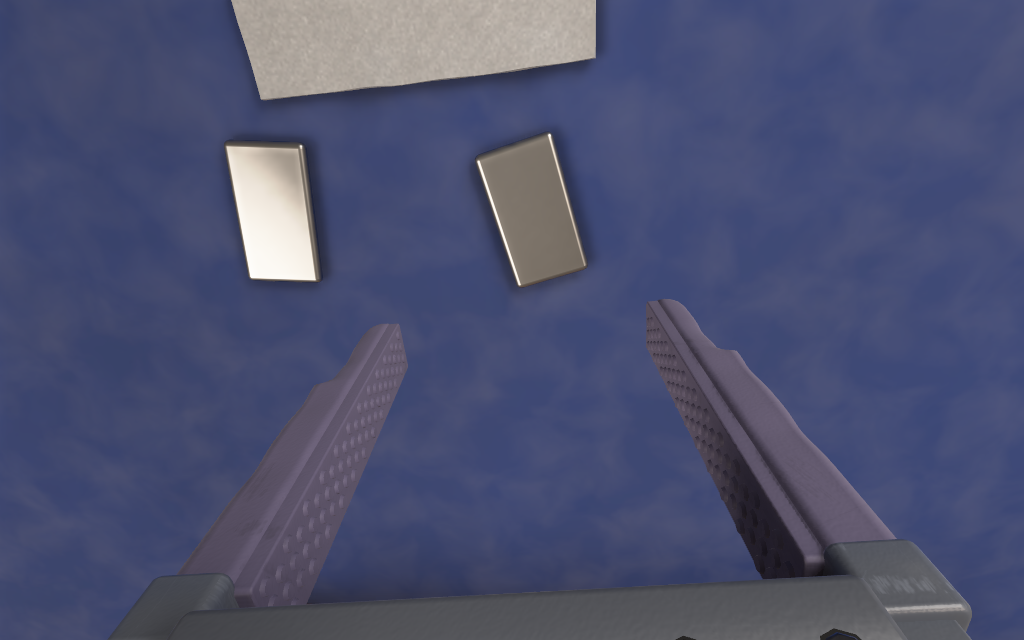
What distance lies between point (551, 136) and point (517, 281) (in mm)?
93

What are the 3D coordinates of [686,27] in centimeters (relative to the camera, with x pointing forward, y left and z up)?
(27.9, -9.7, 16.2)

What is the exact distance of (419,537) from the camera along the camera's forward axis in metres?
0.437

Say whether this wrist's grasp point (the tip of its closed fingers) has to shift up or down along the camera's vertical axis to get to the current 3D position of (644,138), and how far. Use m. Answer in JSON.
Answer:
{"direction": "up", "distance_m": 0.114}

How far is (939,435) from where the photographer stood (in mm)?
384

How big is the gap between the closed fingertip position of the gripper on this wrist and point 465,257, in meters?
0.176

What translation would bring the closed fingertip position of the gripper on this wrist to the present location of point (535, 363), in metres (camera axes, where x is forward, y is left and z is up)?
(0.197, -0.013, -0.027)

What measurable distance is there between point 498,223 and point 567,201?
0.148ft

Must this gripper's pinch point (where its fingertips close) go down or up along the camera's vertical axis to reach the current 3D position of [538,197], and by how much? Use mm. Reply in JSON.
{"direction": "up", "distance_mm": 81}

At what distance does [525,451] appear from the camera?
397 mm

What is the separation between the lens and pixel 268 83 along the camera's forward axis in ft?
0.946

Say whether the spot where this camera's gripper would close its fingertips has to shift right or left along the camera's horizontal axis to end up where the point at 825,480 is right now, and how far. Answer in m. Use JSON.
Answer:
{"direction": "right", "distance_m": 0.048}

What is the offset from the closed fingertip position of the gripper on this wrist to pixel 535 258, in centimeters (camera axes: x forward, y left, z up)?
(15.7, -1.1, 4.5)

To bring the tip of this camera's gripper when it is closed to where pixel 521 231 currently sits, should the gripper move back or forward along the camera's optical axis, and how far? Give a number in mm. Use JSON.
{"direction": "forward", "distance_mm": 150}

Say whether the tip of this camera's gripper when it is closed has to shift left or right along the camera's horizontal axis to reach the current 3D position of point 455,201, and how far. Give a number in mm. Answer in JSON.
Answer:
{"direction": "left", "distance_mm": 40}

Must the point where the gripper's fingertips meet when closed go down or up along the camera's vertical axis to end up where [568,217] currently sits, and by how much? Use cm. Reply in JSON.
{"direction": "up", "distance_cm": 6.9}

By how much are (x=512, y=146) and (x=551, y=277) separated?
86 millimetres

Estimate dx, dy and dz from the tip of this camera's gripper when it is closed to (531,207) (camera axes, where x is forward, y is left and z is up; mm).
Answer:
(144, -8, 75)

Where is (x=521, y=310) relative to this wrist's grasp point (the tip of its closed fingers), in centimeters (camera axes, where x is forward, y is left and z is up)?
(18.1, -0.3, 1.2)

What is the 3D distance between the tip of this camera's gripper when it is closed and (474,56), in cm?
19.2
